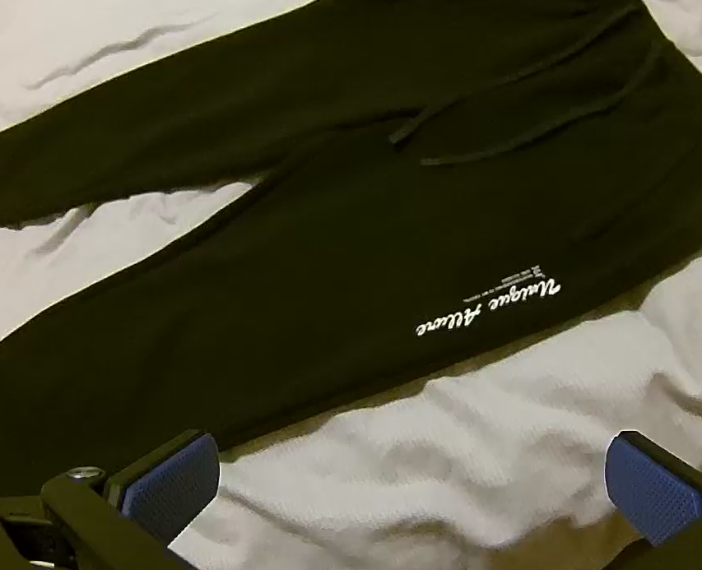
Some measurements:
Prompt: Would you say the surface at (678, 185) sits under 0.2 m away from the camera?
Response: nope

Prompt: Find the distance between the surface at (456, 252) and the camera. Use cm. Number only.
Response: 46.2

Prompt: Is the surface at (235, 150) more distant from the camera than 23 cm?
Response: yep

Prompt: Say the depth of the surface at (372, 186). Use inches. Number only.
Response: 20.2

